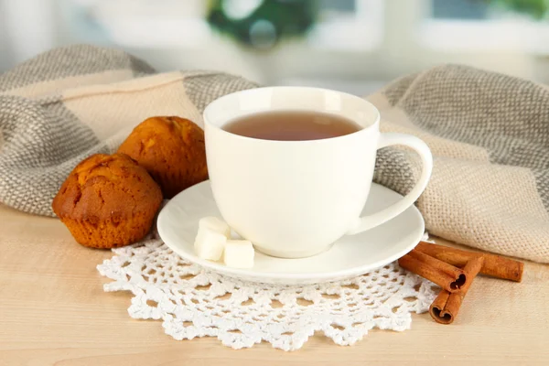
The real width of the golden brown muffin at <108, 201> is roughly 2.4 inches.
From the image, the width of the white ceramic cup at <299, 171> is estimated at 3.5 inches.
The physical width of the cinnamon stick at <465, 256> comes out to 0.4 inches.
